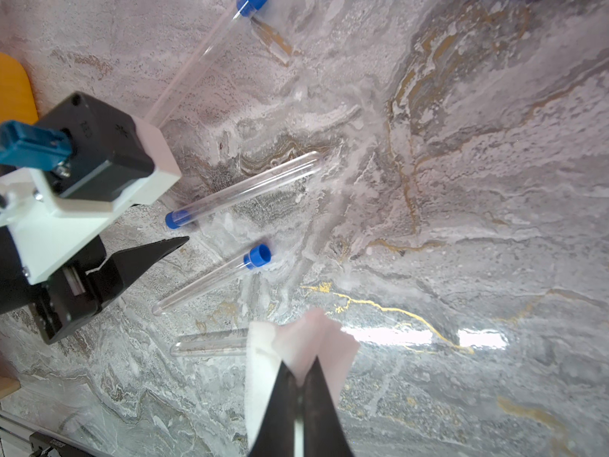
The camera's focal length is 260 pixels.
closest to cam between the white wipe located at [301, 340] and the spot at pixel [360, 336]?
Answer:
The white wipe located at [301, 340], it seems.
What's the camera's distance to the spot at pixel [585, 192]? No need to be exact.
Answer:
Somewhere near 135 mm.
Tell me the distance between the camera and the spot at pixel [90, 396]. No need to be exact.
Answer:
The depth is 373 mm.
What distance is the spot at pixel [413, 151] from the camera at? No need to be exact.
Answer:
About 162 mm from the camera.
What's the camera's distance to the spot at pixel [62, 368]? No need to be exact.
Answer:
About 397 mm from the camera.
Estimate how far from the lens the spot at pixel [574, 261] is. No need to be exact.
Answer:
I'd say 140 mm.
